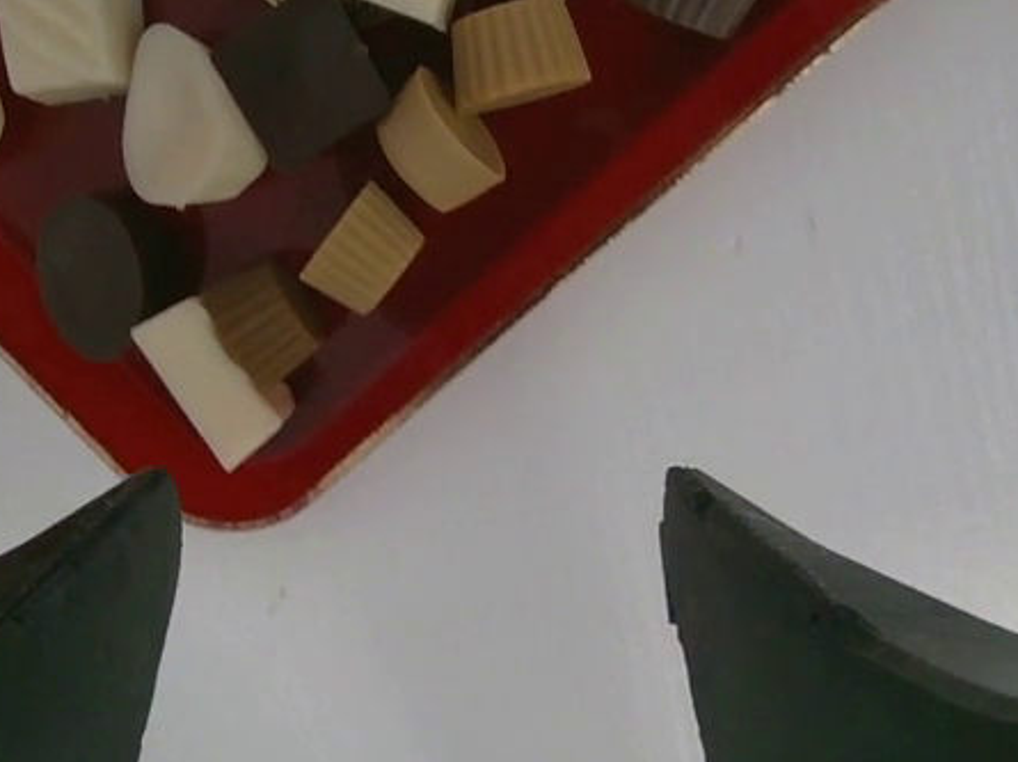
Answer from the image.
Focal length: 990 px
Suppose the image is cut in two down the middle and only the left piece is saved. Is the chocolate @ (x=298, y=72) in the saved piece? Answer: Yes
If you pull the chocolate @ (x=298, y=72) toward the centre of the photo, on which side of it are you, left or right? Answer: Right
